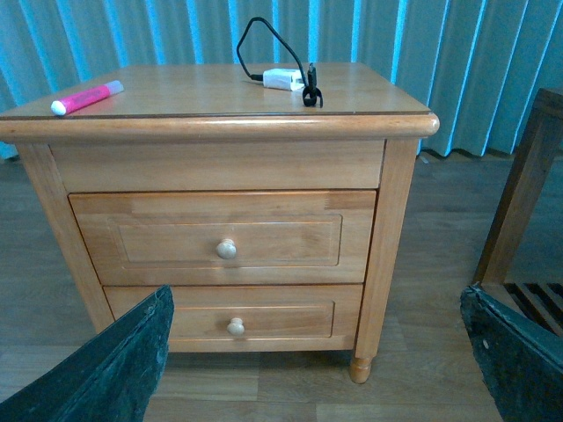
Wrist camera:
the knob located at (227, 248) sideways correction = left by 7.8 cm
camera-to-knob located at (227, 248) distance = 44.1 cm
